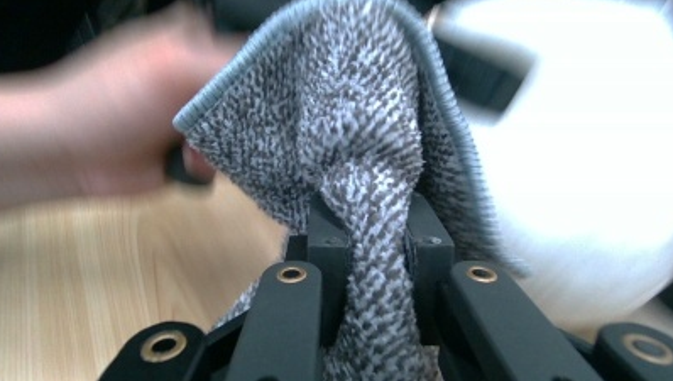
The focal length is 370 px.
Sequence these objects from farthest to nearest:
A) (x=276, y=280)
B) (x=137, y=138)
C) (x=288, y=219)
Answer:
(x=137, y=138)
(x=288, y=219)
(x=276, y=280)

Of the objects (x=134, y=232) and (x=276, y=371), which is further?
(x=134, y=232)

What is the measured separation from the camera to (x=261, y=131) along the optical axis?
3.40 inches

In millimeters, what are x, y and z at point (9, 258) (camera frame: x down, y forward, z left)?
(45, 241, 218)

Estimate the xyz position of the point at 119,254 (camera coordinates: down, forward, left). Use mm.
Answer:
(42, 238, 142)

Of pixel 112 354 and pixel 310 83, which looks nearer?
pixel 310 83

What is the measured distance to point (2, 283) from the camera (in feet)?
0.748

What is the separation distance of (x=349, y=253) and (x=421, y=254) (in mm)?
15

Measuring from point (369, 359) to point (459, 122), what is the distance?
5.7 centimetres

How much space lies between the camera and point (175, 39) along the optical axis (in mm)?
148

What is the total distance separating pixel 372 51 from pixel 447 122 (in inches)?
0.96

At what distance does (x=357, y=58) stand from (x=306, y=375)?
62 millimetres

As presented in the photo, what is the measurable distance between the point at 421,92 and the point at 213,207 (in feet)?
0.689

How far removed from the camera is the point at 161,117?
0.502ft

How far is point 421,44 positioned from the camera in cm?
8.2

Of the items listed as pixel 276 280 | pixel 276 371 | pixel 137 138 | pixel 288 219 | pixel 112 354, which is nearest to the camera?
pixel 276 371

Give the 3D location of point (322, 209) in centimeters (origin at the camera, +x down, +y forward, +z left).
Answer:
(0.4, 8.6, 0.3)

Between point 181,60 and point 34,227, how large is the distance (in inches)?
8.18

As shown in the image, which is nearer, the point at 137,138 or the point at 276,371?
the point at 276,371

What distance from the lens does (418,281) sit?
0.075m

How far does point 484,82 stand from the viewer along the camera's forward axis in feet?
0.425

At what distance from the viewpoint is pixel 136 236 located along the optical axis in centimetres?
24.9

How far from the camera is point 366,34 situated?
80 mm
